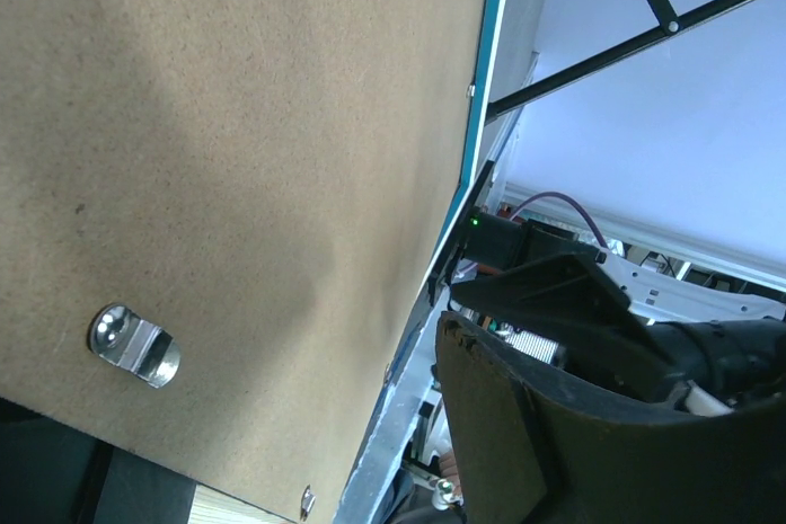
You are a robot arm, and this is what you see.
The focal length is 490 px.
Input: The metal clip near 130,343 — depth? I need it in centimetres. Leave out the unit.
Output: 8.2
